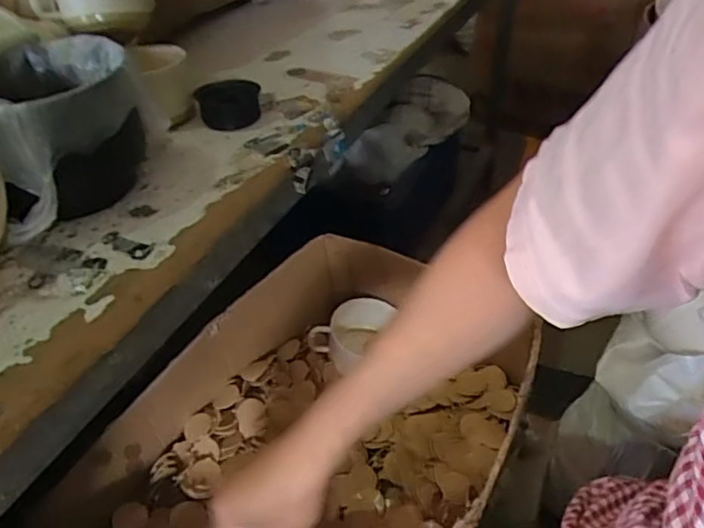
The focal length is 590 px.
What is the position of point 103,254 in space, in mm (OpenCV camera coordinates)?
(-194, -7, 462)

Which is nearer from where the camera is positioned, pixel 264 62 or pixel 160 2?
pixel 264 62

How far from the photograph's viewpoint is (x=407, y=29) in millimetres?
881

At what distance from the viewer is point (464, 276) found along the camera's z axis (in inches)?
15.20

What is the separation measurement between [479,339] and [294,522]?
0.593 feet

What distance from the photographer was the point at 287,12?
37.77 inches

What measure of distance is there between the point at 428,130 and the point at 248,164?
35.75 inches

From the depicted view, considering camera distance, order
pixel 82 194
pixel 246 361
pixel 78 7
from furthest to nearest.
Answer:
1. pixel 246 361
2. pixel 78 7
3. pixel 82 194

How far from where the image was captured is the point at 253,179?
0.545 meters

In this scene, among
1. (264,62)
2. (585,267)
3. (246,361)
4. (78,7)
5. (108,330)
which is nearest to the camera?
(585,267)

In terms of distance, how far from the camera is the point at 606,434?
0.756 meters

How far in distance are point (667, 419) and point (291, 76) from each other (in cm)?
59.2

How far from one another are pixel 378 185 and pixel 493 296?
1004mm

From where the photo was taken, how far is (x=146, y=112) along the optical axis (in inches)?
21.16

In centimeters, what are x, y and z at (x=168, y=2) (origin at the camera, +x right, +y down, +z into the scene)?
(-31.1, -44.3, 99.9)

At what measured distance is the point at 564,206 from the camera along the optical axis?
287 mm

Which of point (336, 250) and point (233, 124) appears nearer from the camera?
point (233, 124)

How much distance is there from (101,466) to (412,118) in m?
1.043

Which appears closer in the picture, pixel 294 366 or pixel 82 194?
pixel 82 194

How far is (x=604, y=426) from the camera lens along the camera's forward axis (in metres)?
0.761

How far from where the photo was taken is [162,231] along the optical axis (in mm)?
480

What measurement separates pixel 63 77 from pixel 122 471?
36.8 cm

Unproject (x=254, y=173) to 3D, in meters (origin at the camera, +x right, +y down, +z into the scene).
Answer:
(-0.091, -0.085, 0.552)
